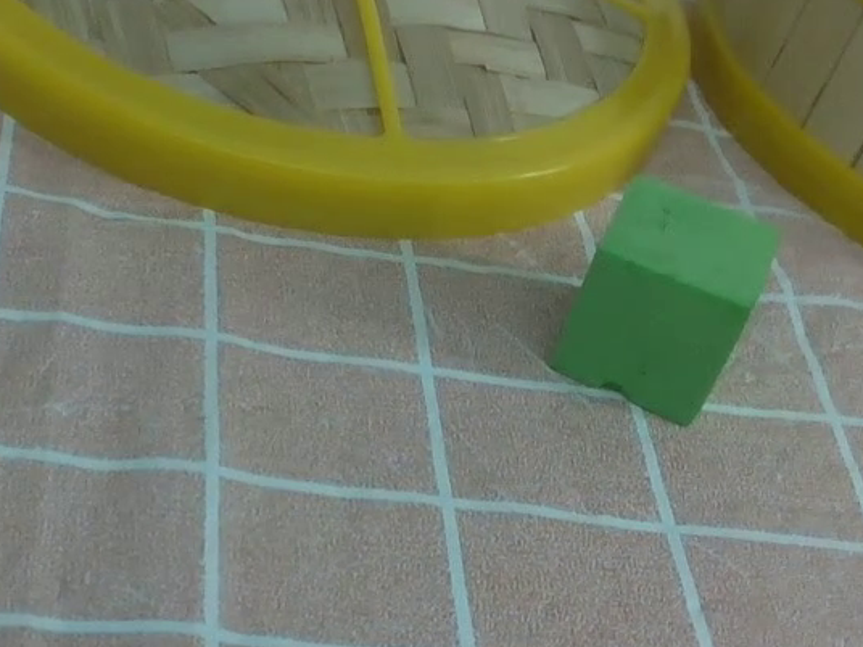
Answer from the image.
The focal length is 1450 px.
To fit around the green cube, the fingers should spread 3.2 cm.
The green cube sits 27.9 cm from the camera.
